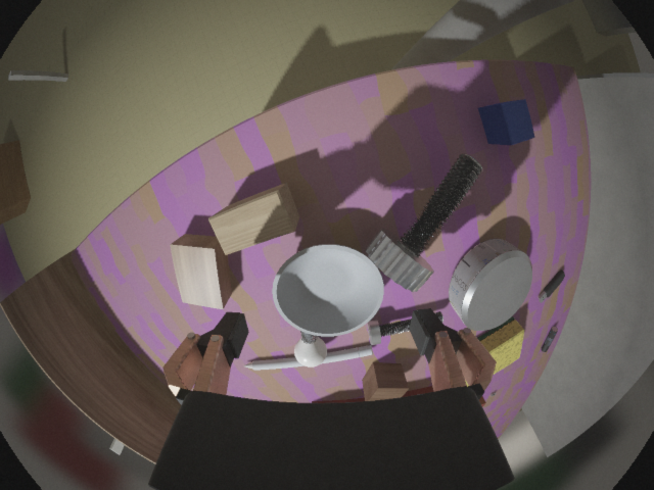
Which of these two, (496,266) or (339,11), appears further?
(339,11)

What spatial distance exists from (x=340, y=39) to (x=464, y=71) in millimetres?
945

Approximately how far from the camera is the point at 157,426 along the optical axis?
237 millimetres

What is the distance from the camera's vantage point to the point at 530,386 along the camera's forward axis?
322 mm

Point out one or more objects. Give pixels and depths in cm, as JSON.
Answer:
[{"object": "pen", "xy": [293, 362], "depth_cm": 21.7}, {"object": "bowl", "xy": [328, 290], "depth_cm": 18.8}, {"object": "bolt", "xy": [389, 329], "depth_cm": 19.2}, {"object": "block", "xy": [255, 219], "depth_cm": 13.3}, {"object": "cube", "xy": [384, 382], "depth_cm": 20.7}, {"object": "bulb", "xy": [310, 350], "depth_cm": 18.7}]

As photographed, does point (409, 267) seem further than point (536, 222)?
No

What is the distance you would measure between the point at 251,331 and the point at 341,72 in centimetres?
98.7

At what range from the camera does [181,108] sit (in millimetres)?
803

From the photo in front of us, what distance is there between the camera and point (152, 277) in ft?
0.615

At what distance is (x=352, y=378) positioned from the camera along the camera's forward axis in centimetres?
24.3

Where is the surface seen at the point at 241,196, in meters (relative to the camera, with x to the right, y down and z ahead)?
(-0.062, -0.036, 0.161)

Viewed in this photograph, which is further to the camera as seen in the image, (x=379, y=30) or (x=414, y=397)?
(x=379, y=30)

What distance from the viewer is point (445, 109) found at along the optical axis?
0.137m

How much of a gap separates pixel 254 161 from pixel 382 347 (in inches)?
8.26

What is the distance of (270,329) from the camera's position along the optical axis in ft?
0.688

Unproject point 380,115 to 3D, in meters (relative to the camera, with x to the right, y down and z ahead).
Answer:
(0.037, -0.088, 0.141)

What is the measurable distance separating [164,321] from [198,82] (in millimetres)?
1063

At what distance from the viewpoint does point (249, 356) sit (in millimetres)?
227
